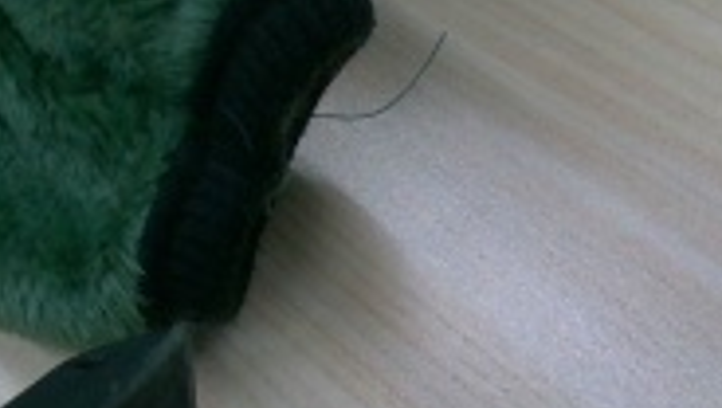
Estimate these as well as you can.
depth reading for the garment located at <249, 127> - 0.09 metres
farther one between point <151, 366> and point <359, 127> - Point <359, 127>
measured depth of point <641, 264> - 0.11 metres
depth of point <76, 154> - 0.10 metres
